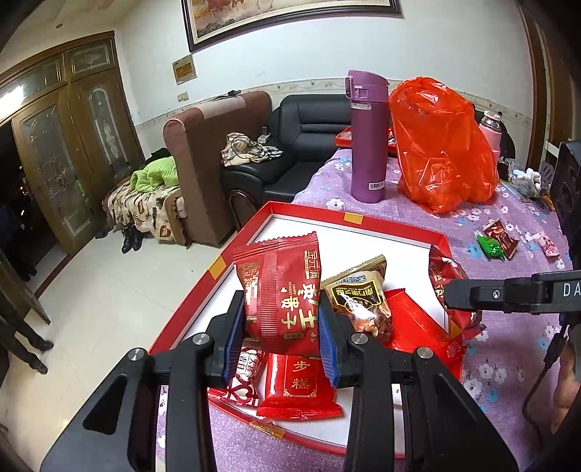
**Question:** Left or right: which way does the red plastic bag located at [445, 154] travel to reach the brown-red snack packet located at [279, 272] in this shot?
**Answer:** Left

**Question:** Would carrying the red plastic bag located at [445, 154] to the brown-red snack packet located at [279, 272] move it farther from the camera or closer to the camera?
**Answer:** Closer

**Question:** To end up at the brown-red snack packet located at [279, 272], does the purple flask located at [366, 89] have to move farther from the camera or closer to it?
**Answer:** Closer

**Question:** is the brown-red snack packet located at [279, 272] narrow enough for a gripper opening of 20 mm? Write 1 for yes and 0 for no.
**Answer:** 0

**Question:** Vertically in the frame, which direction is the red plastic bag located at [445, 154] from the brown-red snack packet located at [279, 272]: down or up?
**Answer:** Up

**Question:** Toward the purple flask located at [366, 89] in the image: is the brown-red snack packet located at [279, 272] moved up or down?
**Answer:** Up

